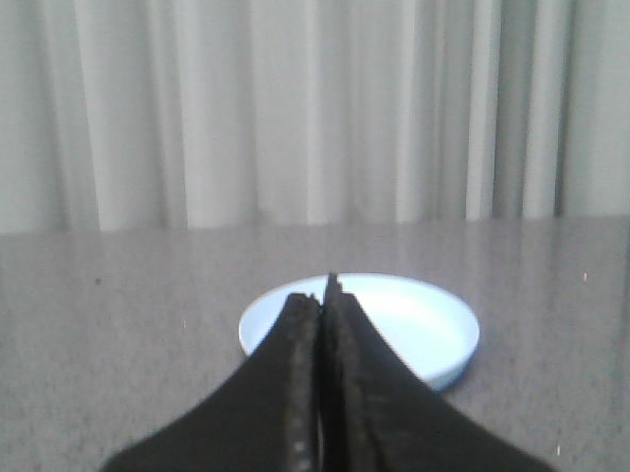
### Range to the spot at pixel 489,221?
29.7 inches

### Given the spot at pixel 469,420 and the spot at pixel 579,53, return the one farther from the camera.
The spot at pixel 579,53

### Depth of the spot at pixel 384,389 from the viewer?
3.1 inches

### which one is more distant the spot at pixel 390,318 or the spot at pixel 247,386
The spot at pixel 390,318

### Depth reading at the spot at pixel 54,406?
13.7 inches

